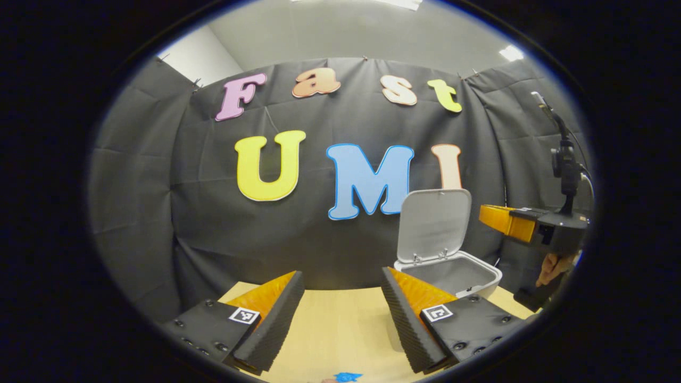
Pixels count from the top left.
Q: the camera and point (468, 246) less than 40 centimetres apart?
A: No.
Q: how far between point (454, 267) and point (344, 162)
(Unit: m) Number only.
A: 0.599
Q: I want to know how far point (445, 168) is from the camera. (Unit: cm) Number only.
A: 72.3
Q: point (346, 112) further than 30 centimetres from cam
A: Yes.
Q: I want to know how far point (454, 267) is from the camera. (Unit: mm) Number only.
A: 385
